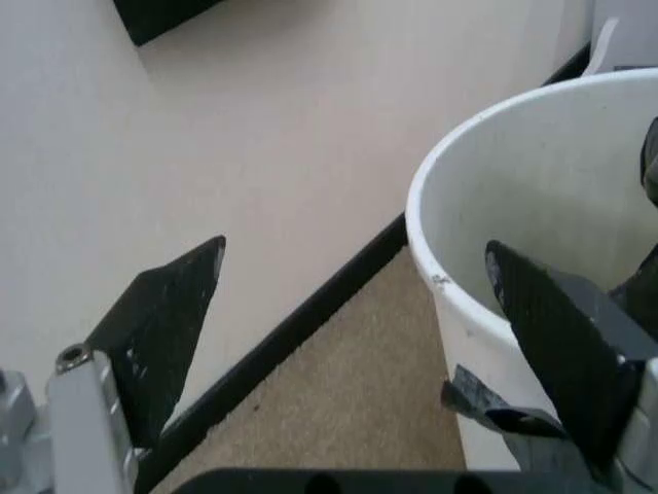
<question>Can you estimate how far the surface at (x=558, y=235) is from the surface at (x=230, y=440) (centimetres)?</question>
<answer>The distance of the surface at (x=230, y=440) from the surface at (x=558, y=235) is about 47.4 centimetres.</answer>
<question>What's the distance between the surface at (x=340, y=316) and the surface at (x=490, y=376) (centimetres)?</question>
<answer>The segment joining the surface at (x=340, y=316) and the surface at (x=490, y=376) has a length of 40.7 centimetres.</answer>
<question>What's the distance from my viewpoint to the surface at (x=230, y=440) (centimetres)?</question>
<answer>The surface at (x=230, y=440) sits 49.9 centimetres from the camera.</answer>
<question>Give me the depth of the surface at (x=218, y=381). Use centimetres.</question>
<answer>The surface at (x=218, y=381) sits 51.8 centimetres from the camera.</answer>
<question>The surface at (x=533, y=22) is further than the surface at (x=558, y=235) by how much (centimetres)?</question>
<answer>Relative to the surface at (x=558, y=235), the surface at (x=533, y=22) is further back by 39.6 centimetres.</answer>
